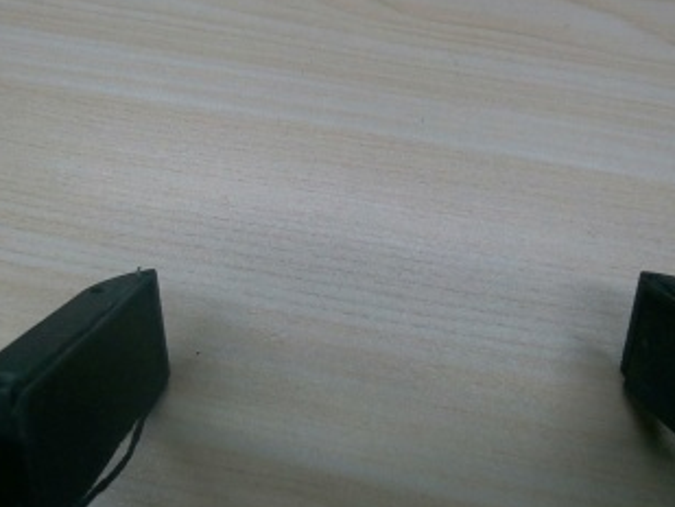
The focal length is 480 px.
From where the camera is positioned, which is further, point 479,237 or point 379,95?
point 379,95

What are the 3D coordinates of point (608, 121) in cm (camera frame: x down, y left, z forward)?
(-3.6, -7.4, 12.6)

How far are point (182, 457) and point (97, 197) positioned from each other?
0.066 metres

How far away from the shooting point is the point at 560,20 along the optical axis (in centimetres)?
14.5

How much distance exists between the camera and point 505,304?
104 millimetres

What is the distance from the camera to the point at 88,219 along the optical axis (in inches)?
4.56

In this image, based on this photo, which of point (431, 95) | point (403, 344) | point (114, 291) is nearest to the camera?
point (114, 291)

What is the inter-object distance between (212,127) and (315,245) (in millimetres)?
46

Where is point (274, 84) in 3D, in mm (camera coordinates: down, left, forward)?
(-48, 18, 135)

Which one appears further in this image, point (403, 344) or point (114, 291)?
point (403, 344)

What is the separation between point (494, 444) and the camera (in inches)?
3.57

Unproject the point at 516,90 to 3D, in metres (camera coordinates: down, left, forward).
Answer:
(-0.046, -0.051, 0.132)

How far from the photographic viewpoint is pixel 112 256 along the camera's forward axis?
0.111 metres

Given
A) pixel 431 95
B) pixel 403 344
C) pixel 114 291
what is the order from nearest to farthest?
pixel 114 291
pixel 403 344
pixel 431 95

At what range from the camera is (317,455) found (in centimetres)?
9.1

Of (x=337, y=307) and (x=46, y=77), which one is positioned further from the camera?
(x=46, y=77)

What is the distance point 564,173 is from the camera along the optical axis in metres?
0.119

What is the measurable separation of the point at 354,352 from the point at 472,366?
25mm

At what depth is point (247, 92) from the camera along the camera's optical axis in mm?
134

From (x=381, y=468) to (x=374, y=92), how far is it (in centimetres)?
9.6

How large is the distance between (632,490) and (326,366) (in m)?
0.062

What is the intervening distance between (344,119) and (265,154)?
0.023 meters

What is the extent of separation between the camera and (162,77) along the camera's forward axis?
0.137 metres
